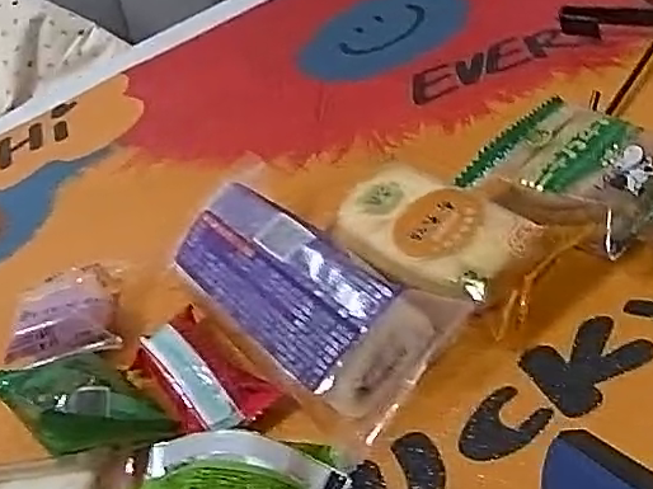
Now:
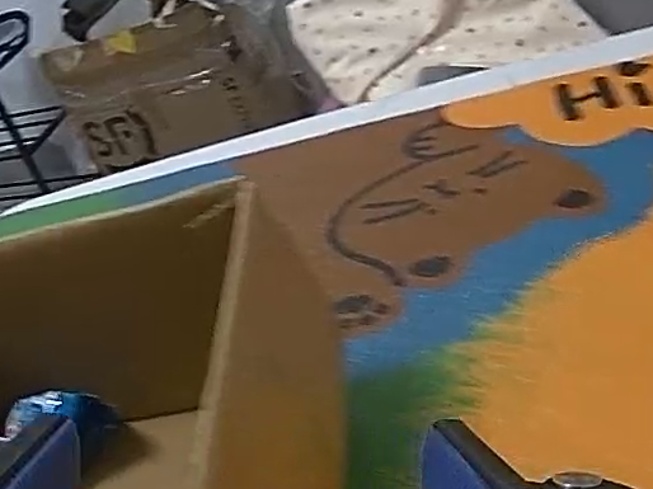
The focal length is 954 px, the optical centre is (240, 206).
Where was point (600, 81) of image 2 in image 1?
[34, 128]
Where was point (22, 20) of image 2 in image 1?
out of view
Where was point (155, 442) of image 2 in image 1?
out of view
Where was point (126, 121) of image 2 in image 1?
out of view
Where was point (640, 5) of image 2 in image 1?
hidden
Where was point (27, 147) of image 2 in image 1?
out of view
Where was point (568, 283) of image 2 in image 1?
out of view
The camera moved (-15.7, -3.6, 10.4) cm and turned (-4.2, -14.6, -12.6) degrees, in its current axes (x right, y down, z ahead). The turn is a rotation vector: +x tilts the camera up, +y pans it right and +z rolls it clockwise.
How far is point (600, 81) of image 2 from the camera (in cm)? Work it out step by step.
In image 1: (34, 128)
Lens distortion: too large to triangulate
Depth by eye ≈ 49.4 cm
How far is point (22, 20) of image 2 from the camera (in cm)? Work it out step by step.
In image 1: out of view, so can't triangulate
Depth by eye ≈ 199.3 cm
